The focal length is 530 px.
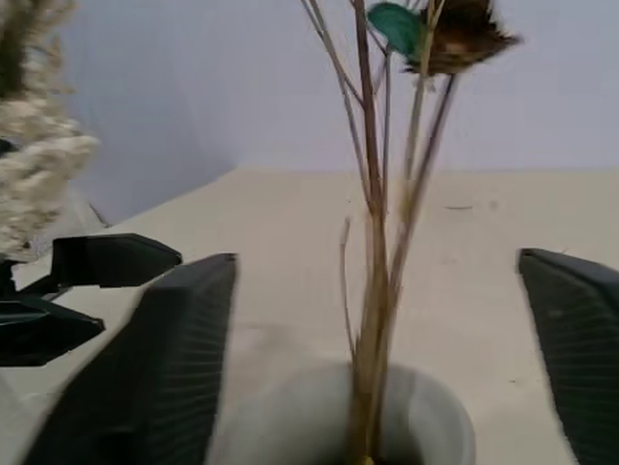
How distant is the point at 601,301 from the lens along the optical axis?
71 millimetres

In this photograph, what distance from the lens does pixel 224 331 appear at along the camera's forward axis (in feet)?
0.301

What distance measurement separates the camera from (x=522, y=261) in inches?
3.88

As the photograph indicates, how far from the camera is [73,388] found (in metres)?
0.064

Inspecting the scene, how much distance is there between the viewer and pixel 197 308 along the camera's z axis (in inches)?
3.03

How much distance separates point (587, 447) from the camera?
7.3 centimetres

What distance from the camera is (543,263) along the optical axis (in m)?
0.089

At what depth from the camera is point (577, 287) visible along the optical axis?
77mm

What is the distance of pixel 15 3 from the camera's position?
0.434 ft
